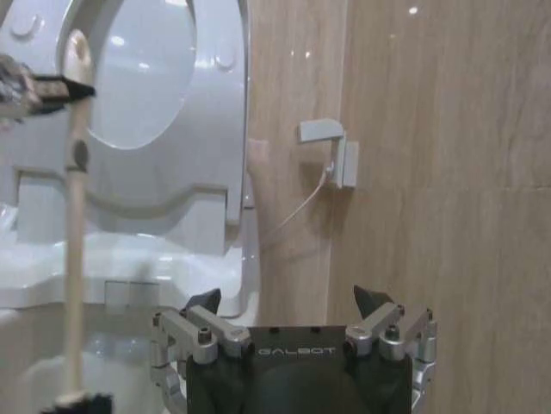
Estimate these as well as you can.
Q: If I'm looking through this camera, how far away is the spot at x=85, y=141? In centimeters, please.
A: Approx. 30.3 cm.
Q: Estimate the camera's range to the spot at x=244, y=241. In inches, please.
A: Approx. 20.3 in.
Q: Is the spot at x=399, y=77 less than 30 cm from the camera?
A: No.
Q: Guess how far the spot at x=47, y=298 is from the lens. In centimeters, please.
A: Approx. 40.4 cm.
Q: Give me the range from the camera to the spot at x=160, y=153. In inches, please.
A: Approx. 17.1 in.
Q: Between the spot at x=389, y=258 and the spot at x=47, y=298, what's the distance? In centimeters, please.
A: Approx. 58.2 cm.
